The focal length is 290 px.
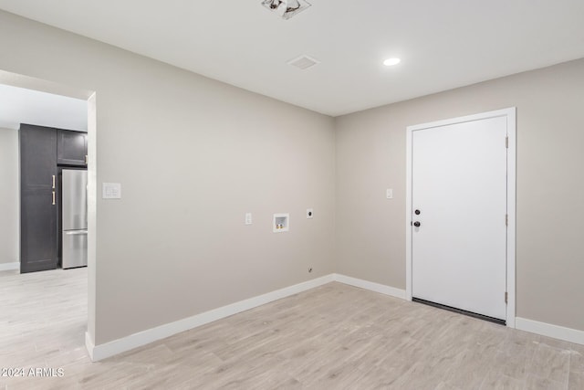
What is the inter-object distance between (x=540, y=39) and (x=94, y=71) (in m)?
3.46

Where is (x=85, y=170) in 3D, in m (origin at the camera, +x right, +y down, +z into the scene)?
(-3.97, -0.47, 5.58)

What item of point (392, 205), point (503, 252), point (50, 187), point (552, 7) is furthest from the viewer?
point (50, 187)

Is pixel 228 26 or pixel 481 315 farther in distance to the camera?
pixel 481 315

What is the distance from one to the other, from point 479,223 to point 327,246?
2010mm

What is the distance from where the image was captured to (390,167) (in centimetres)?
383

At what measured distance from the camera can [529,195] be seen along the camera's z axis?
2801 millimetres

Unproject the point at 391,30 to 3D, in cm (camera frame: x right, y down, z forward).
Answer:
(73, -120, 213)

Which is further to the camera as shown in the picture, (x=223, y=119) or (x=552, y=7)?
(x=223, y=119)

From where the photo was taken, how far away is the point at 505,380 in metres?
2.07

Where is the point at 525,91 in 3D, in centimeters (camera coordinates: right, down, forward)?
(227, -100, 283)

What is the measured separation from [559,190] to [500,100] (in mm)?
1022

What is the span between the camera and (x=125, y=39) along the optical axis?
2.27 metres

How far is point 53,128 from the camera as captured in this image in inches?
204

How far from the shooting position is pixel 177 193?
2762 mm

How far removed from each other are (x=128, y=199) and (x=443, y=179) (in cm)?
328

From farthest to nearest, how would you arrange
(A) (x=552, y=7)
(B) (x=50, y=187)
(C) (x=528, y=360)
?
(B) (x=50, y=187) > (C) (x=528, y=360) > (A) (x=552, y=7)

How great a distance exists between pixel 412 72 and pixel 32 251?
6386 millimetres

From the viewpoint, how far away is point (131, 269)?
2473 mm

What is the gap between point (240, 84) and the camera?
3164 millimetres

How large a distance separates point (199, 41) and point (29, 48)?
44.9 inches

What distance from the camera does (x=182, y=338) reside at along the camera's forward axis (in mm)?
2637
